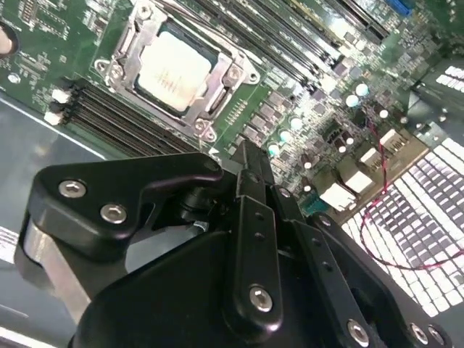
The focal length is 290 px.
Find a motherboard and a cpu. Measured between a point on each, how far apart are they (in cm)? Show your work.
Motherboard: at (304, 109), depth ≈ 21.6 cm
Cpu: at (172, 70), depth ≈ 19.9 cm
Gap across the image ≈ 9.9 cm
Depth gap = 21.6 - 19.9 = 1.7 cm
Total distance = sqrt(gap across the image^2 + depth gap^2) = sqrt(9.9^2 + 1.7^2) = 10.0 cm
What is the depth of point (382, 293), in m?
0.090
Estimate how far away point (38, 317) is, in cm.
13.1
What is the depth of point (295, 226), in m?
0.098
